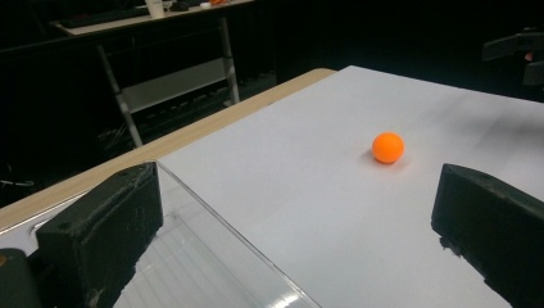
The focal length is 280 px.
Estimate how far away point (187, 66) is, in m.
1.893
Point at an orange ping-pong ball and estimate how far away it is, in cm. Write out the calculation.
Location: (388, 144)
Edge pixels: (372, 148), (403, 148)
Size in pixels = 403 - 372 = 31 px
True size ~ 3.8 cm
Depth = focal length * true size / size in pixels = 280 * 3.8 / 31 = 34.3 cm
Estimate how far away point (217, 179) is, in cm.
38.3
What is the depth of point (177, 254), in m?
0.286
